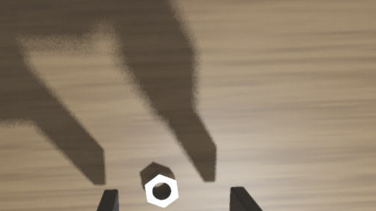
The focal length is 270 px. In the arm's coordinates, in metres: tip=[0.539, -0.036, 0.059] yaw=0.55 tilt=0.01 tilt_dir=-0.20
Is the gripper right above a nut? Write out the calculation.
Nut: at (164, 196)
Going straight down, the gripper lands at: (170, 185)
Gap right in the image ~ -0.003 m
Gap up in the image ~ -0.004 m
Image right, in the arm's axes = (cos(yaw), sin(yaw)) = (cos(0.55), sin(0.55)) = (0.853, 0.523)
Image up, in the arm's axes = (-sin(yaw), cos(yaw)) = (-0.523, 0.853)
Move = gap right * image right + gap up * image up = -0.003 * (0.853, 0.523) + (-0.004) * (-0.523, 0.853) = (0.000, -0.005) m
Goal = tip + move = (0.539, -0.036) + (0.000, -0.005) = (0.539, -0.041) m
Distance to move = sqrt(0.000**2 + (-0.005)**2) = 0.005 m
Lined up (within 0.02 m)? 0.005 < 0.02, so yes
